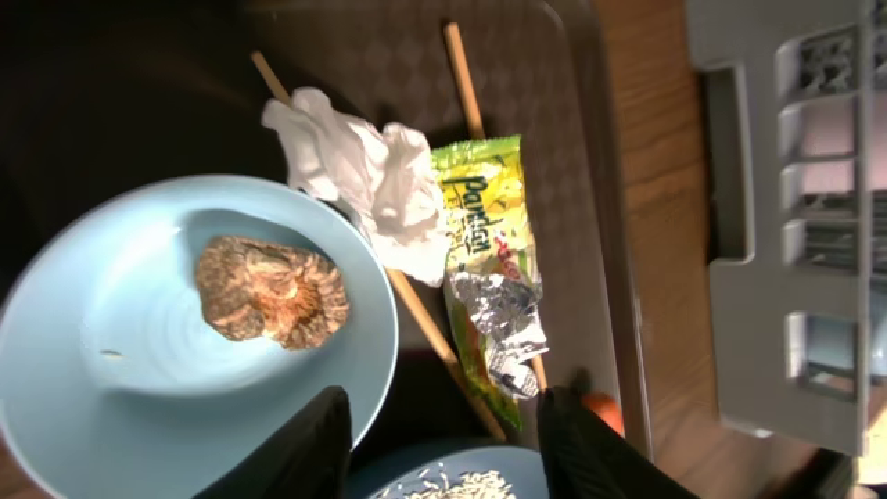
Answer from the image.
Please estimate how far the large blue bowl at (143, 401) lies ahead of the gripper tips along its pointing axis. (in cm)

6.1

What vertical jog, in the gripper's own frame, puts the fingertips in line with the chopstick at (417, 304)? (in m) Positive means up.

-0.054

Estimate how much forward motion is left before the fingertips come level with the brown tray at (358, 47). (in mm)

158

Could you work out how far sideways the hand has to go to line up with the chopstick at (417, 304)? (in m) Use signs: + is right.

-0.014

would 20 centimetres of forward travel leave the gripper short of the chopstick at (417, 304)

no

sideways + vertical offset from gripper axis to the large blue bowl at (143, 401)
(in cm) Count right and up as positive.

(-11.9, -5.9)

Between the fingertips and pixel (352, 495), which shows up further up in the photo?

the fingertips

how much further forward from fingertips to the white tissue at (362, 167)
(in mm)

87

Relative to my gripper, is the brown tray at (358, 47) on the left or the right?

left

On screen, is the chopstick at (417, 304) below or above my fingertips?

above

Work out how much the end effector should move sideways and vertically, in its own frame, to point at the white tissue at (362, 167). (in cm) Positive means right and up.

(-2.9, 2.8)

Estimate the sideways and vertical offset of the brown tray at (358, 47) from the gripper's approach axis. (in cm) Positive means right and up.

(-4.1, 6.5)

